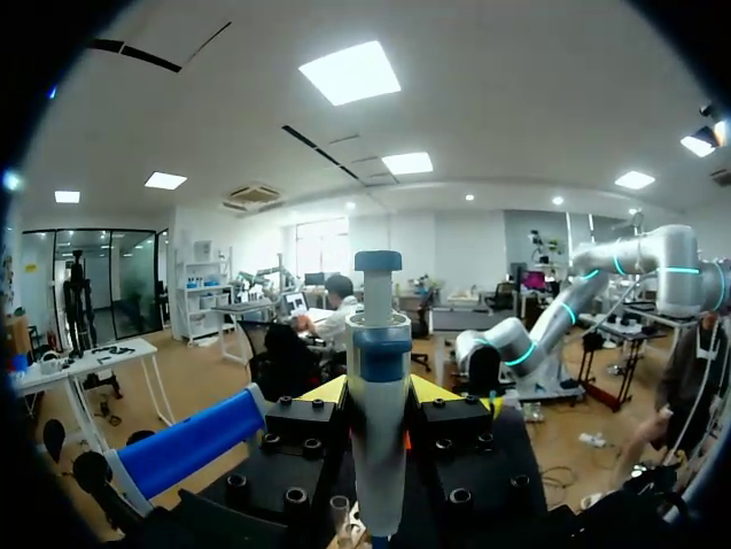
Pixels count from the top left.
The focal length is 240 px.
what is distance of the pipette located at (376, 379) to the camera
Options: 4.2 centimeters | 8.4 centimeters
8.4 centimeters
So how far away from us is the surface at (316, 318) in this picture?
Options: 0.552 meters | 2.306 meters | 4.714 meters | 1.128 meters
2.306 meters
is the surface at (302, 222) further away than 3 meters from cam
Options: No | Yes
Yes
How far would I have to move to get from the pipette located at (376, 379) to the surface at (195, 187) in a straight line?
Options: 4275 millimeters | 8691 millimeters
4275 millimeters
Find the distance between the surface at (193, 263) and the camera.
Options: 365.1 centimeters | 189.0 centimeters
365.1 centimeters
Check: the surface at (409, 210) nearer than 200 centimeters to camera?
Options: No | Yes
No
